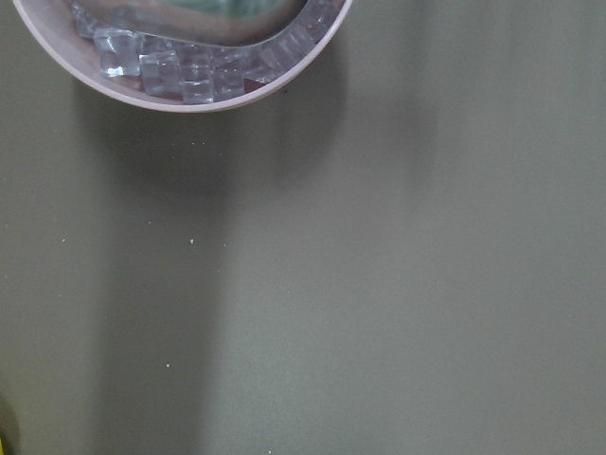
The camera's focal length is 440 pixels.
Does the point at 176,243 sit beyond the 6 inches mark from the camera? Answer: Yes
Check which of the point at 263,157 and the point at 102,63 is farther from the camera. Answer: The point at 263,157
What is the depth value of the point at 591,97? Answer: 12.8 inches
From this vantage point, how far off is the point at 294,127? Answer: 12.9 inches
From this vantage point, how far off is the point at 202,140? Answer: 13.0 inches
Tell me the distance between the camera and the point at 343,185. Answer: 13.0 inches
